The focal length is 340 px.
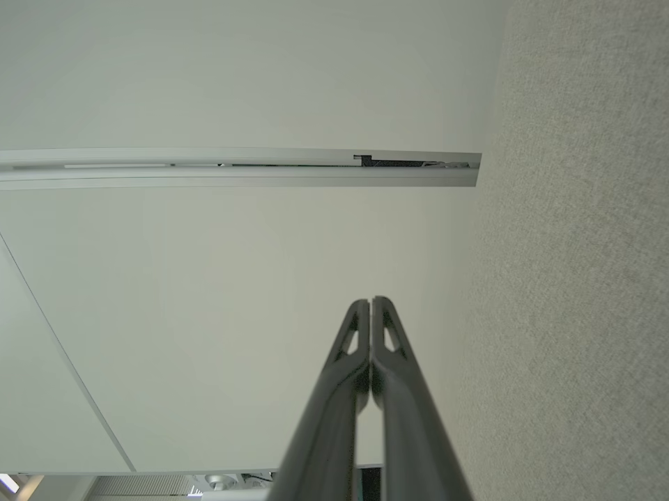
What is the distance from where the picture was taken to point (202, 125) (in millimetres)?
490

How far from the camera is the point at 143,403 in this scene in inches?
27.98

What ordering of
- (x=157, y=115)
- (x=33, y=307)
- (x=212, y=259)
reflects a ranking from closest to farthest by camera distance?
(x=157, y=115) < (x=212, y=259) < (x=33, y=307)

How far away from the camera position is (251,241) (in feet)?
1.806

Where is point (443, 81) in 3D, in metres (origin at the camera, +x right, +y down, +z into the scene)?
(0.148, -0.229, 0.467)

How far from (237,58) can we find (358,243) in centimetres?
29.6

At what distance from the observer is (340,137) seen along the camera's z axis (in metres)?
0.492

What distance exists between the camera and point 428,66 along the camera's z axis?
46.0 cm

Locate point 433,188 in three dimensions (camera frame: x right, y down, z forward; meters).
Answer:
(0.153, -0.096, 0.528)

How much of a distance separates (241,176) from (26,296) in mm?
467

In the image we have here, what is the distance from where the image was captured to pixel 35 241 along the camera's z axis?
0.581 m

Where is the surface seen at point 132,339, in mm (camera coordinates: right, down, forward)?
(-365, 162, 645)

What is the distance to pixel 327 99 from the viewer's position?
47.5cm

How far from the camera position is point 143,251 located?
22.29 inches

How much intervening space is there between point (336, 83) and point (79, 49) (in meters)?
0.324

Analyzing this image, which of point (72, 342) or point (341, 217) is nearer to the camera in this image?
point (341, 217)

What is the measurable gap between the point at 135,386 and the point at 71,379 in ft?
0.443

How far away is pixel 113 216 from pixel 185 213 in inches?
4.32

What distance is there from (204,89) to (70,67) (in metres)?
0.173

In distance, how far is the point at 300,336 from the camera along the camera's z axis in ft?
2.039

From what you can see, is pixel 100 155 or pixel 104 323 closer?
pixel 100 155

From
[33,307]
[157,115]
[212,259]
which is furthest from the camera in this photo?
[33,307]

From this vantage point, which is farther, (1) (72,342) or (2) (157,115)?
(1) (72,342)
